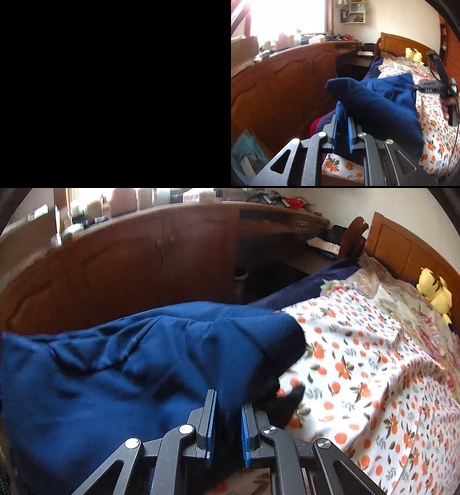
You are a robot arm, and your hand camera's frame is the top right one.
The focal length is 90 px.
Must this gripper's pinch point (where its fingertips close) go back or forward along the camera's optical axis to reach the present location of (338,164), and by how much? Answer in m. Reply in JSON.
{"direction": "forward", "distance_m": 0.052}

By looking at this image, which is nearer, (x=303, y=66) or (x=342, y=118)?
(x=342, y=118)

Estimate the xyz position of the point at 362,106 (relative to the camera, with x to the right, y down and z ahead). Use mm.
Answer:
(23, 12, 100)

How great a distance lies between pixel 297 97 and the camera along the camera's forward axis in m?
0.56

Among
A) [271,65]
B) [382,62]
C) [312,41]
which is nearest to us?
[271,65]

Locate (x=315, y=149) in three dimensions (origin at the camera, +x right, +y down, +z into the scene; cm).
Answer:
(-2.1, 4.0, 5.5)

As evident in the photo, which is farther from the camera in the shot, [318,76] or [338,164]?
[318,76]

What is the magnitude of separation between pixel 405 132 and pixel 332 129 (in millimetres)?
93

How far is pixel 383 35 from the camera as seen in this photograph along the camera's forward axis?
1350 millimetres

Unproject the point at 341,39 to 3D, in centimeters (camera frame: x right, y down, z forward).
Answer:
(-3.2, -85.3, 113.0)

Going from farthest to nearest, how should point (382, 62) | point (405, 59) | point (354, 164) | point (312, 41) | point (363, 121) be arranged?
point (405, 59) → point (382, 62) → point (312, 41) → point (354, 164) → point (363, 121)

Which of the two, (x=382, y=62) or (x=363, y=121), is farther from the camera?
(x=382, y=62)

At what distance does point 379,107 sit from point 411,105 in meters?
0.19

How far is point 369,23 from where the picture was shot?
4.382ft

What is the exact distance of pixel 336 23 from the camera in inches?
49.78

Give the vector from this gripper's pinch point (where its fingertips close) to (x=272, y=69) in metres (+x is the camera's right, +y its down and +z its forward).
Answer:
(-0.375, -0.176, 0.206)

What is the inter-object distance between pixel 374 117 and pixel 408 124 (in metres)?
0.05

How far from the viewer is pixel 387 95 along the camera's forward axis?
0.787 ft

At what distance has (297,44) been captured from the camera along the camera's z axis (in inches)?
26.98

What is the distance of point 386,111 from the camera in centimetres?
9.6

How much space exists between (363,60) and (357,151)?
1.29 metres

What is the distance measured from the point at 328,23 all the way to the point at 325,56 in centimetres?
102.0

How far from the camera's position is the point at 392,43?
4.350 ft

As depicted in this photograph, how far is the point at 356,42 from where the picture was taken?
4.659ft

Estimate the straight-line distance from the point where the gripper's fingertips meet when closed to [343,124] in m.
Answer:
0.02

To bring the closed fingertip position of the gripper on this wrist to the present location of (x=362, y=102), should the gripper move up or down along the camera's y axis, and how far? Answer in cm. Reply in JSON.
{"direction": "up", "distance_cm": 2.7}

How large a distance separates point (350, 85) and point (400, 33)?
205.6 centimetres
